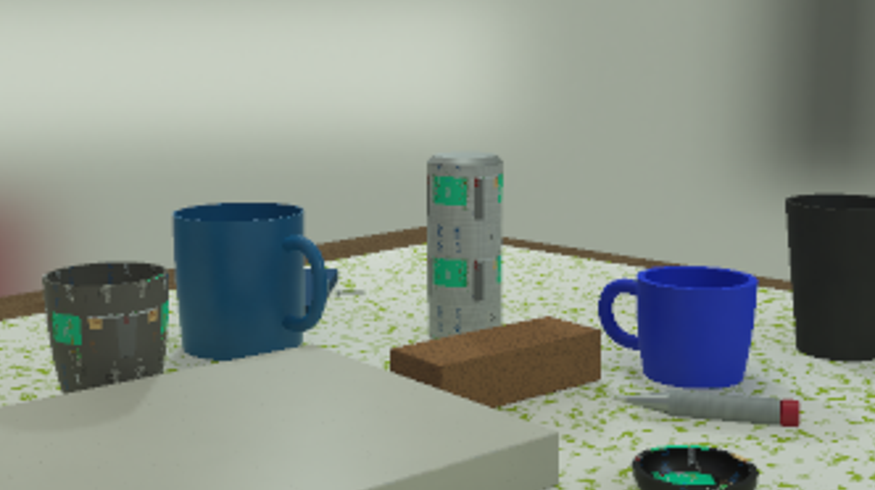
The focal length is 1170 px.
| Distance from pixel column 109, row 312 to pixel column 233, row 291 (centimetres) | 14 |
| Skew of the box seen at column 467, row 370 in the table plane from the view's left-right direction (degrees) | 39 |
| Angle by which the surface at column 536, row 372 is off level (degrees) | 90 |
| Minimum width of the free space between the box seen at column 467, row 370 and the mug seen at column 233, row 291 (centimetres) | 10 |
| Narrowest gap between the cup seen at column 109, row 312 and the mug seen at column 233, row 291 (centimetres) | 7 |
